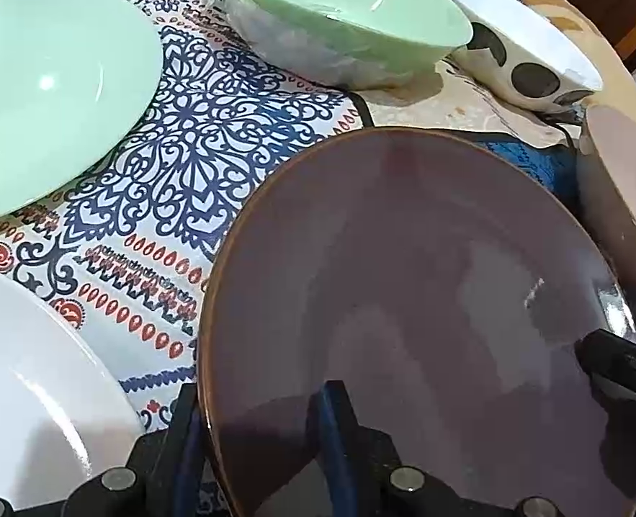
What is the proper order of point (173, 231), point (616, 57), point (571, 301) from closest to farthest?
point (173, 231) < point (571, 301) < point (616, 57)

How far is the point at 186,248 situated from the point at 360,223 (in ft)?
0.197

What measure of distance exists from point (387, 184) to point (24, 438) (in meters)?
0.153

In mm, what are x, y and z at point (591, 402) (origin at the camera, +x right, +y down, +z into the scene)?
(121, 59, 159)

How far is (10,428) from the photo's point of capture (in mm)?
106

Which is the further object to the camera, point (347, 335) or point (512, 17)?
point (512, 17)

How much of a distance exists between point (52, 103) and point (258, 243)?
5.09 inches

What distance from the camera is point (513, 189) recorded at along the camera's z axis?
0.186m

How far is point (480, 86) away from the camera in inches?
10.55

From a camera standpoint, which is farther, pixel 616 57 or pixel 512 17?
pixel 616 57

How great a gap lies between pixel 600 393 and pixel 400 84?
175mm

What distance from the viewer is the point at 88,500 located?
0.062 meters

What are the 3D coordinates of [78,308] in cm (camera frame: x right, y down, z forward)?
(-7.8, 1.6, 13.0)

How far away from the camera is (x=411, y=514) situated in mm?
67

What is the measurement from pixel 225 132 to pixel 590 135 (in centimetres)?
18.0

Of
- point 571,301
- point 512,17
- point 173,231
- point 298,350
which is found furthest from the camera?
point 512,17

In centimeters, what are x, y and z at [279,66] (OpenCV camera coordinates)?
(-1.7, -9.4, 20.2)

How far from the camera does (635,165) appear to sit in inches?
9.71

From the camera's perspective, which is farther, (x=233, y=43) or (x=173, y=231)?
(x=233, y=43)

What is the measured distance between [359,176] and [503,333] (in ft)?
0.274

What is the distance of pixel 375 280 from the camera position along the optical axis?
0.494 feet

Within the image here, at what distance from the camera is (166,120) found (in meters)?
0.175

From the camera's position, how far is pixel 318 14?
0.516 feet
